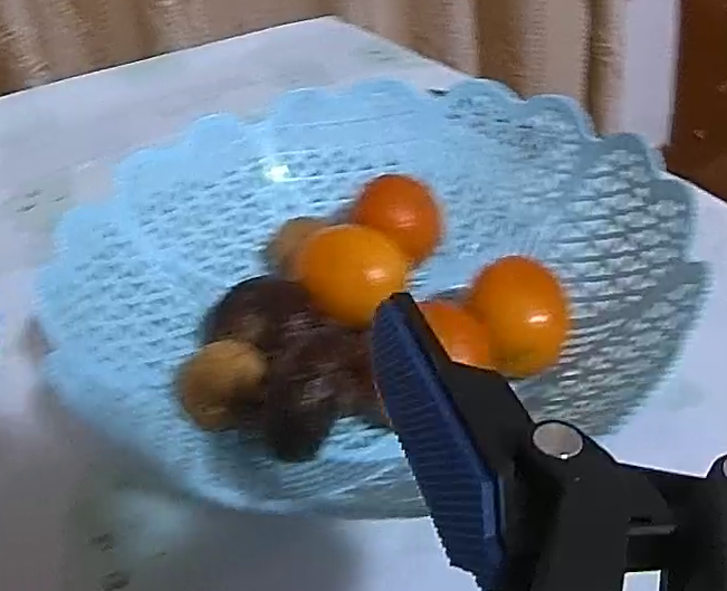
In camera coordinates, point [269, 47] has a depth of 0.505 meters.
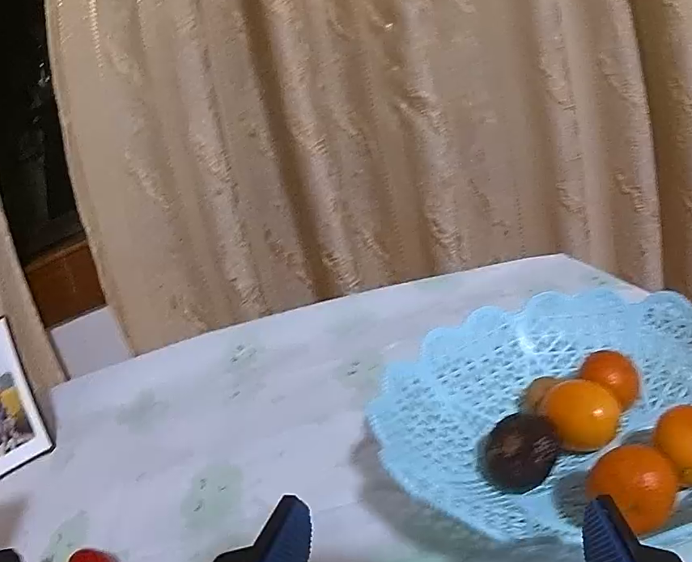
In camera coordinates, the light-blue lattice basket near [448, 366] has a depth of 0.287 meters.
